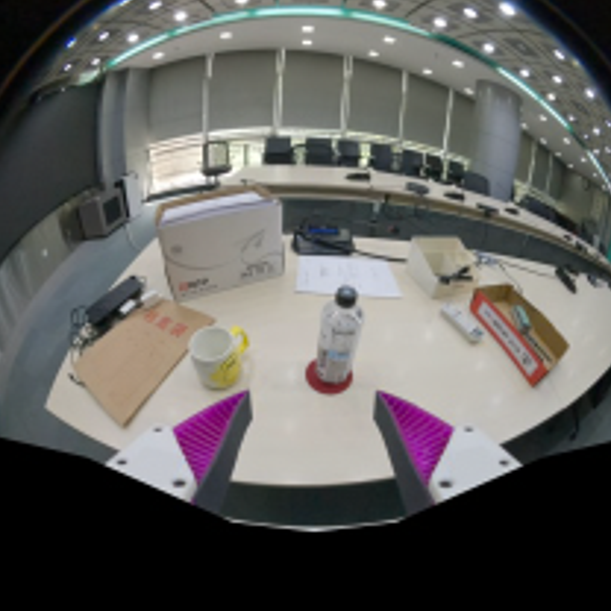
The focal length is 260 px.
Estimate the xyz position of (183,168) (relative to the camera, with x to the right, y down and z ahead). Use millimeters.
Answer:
(-2518, -2746, 4243)

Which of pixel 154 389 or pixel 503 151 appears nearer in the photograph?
pixel 154 389

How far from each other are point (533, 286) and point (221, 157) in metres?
4.85

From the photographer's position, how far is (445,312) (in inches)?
24.27

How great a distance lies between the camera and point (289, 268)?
777 millimetres

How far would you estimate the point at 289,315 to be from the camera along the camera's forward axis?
24.04 inches

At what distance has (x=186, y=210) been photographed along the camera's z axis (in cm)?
60.9

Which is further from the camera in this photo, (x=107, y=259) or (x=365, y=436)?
(x=107, y=259)

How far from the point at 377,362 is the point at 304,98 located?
531.0 cm

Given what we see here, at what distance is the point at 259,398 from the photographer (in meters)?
0.44

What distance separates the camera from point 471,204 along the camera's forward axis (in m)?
1.89

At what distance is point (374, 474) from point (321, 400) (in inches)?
6.49

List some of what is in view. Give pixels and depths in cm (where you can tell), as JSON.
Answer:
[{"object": "small red coaster", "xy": [327, 389], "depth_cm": 45.3}, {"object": "reddish box", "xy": [524, 330]}, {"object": "yellow mug", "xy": [218, 356]}, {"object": "brown envelope", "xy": [142, 353], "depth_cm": 47.9}, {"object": "white box", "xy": [221, 245], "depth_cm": 59.2}, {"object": "white table", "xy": [309, 427], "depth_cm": 39.5}]

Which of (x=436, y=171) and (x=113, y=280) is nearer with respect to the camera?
(x=113, y=280)

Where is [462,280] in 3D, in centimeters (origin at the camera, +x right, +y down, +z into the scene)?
(45.7, -7.0, 64.6)

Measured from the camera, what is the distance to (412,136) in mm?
4492

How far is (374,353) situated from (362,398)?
11.6cm

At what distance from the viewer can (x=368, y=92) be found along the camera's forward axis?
12.396 feet
